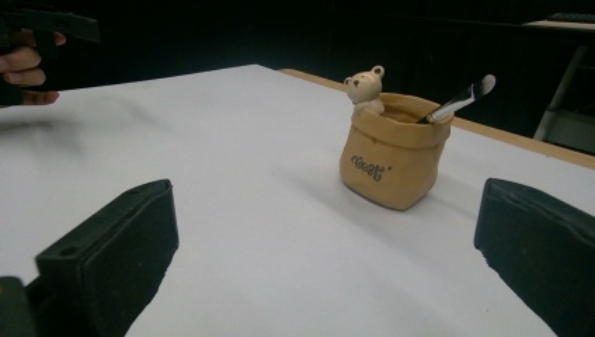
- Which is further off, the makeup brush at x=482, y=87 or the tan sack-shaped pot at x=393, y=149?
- The tan sack-shaped pot is the more distant one.
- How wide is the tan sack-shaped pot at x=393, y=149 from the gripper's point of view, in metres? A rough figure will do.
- Close to 0.07 metres.
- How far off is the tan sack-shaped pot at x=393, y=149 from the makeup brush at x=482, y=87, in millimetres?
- Somewhere around 73 millimetres.
